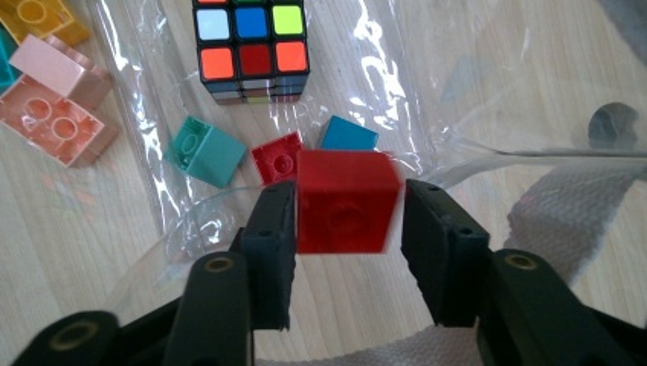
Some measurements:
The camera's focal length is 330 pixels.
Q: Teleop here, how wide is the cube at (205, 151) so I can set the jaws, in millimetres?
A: roughly 41 mm
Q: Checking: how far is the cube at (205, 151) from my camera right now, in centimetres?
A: roughly 19.2 cm
